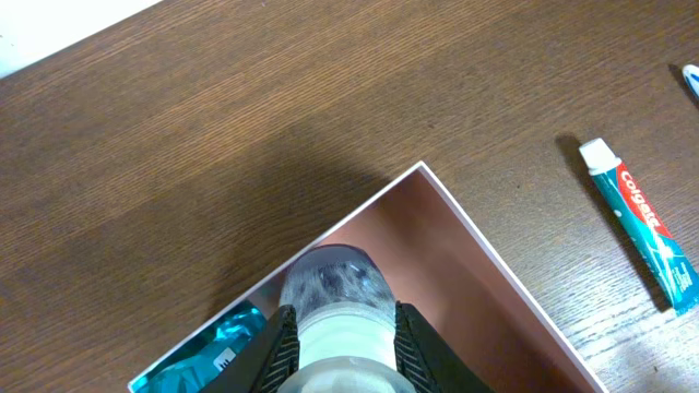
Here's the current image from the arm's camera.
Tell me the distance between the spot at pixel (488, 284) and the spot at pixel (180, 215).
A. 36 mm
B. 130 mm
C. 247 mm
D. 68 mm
C
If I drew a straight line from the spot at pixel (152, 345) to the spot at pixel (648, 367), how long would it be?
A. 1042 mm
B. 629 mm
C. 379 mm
C
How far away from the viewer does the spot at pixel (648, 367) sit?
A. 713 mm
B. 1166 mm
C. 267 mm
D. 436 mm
C
